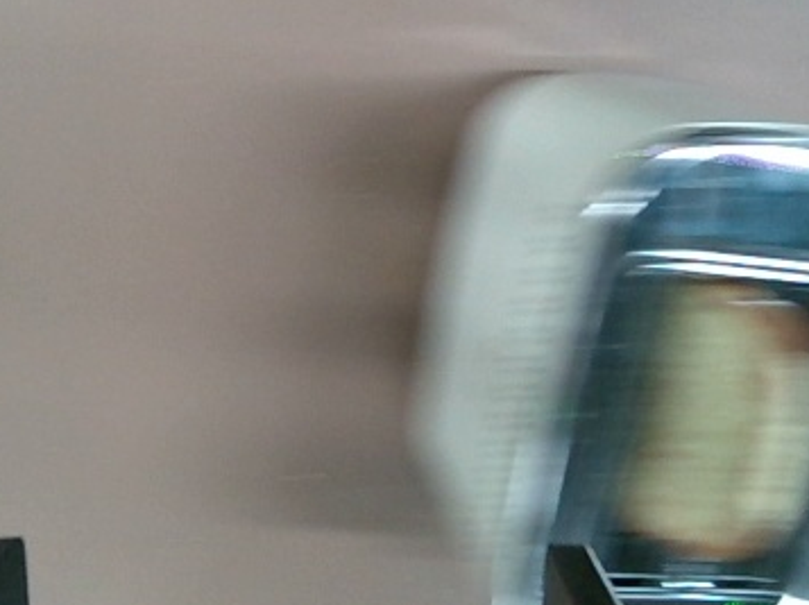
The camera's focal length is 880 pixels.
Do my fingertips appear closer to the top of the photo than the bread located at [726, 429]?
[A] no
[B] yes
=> A
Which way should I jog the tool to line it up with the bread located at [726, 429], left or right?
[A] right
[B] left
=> A
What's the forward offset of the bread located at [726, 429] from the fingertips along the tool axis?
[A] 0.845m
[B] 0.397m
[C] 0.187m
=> C
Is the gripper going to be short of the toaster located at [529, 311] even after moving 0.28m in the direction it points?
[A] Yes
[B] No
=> B
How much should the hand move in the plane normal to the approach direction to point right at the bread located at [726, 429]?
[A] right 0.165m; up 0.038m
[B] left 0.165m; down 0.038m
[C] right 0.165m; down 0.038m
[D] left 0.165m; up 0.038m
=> C
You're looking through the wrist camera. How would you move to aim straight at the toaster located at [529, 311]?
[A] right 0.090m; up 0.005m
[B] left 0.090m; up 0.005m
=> A
